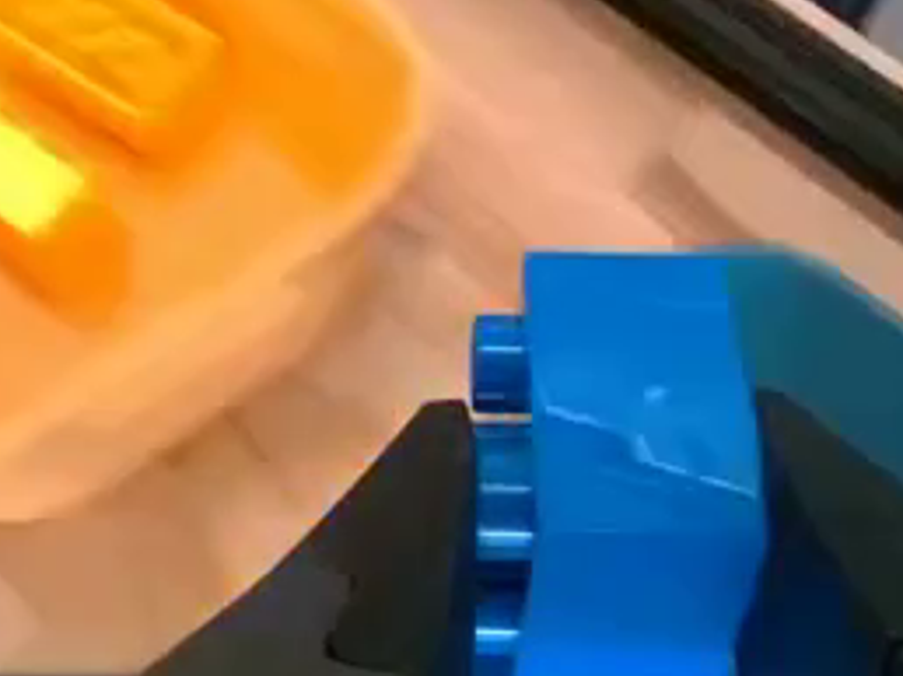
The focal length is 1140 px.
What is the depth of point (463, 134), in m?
0.320
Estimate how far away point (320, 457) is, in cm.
27.4
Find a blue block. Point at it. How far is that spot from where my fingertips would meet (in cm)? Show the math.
Where the fingertips would meet: at (573, 445), depth: about 10.9 cm
Blue block: at (645, 429), depth: about 9.5 cm
Ahead = object depth - fingertip depth = 9.5 - 10.9 = -1.4 cm
Right of the fingertips: about 0.5 cm
Down from the fingertips: about -0.4 cm
Distance = sqrt(ahead^2 + right^2 + down^2) = sqrt((-1.4)^2 + 0.5^2 + (-0.4)^2) = 1.5 cm
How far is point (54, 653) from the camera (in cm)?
25.1
